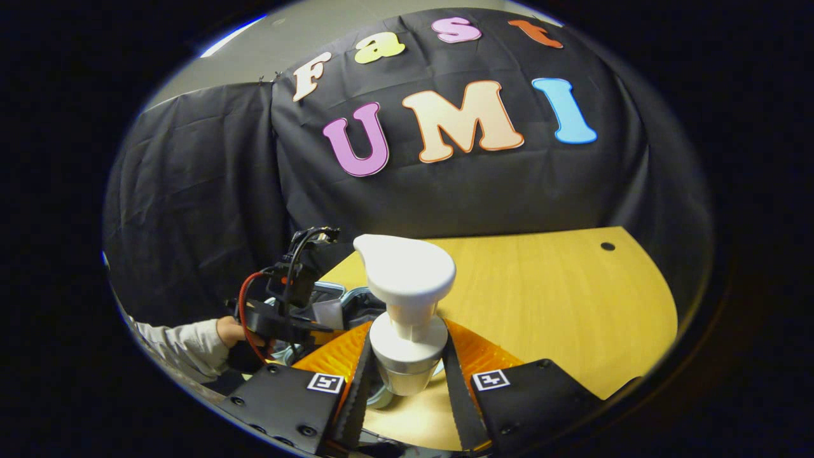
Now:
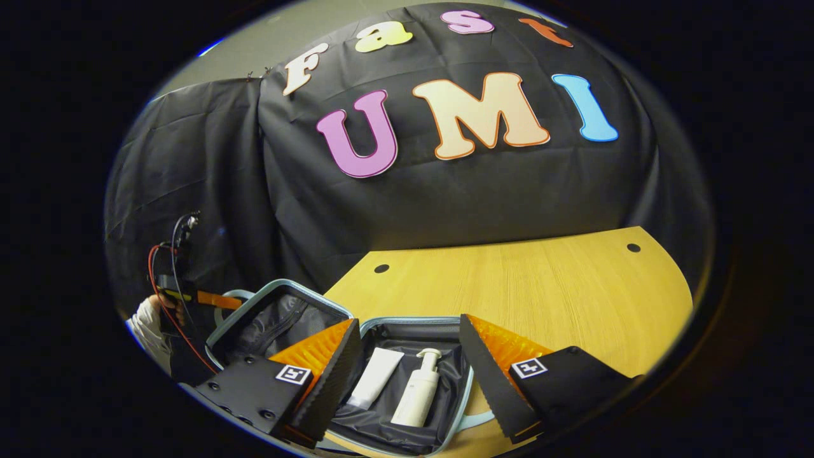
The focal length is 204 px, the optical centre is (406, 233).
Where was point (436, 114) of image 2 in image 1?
[421, 123]
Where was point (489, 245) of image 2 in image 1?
[468, 238]
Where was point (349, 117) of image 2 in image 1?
[349, 125]
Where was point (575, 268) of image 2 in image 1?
[541, 260]
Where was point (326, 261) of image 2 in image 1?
[329, 248]
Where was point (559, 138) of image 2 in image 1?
[533, 142]
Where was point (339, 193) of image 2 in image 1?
[341, 189]
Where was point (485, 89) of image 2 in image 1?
[465, 98]
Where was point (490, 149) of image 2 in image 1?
[467, 153]
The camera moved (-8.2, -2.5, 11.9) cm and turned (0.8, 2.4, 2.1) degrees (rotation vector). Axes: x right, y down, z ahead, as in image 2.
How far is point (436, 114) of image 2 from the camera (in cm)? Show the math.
Same point in image 1: (421, 123)
Lens distortion: too large to triangulate
Depth by eye ≈ 53.9 cm
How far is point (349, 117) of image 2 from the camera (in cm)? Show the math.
Same point in image 1: (349, 125)
Lens distortion: too large to triangulate
Depth by eye ≈ 60.0 cm
